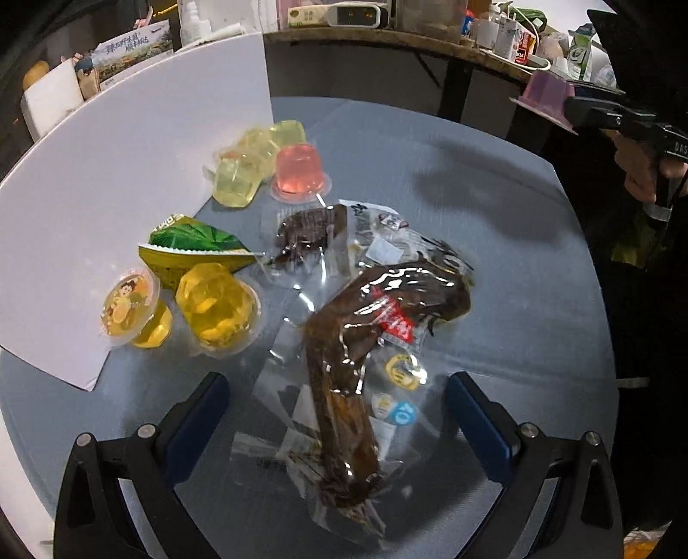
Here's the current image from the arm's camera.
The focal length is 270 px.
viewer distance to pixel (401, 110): 28.8 cm
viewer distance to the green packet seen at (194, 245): 11.6 cm
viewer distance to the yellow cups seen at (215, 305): 11.2 cm
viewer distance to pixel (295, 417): 10.4 cm
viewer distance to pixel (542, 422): 10.1 cm
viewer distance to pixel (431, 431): 10.4 cm
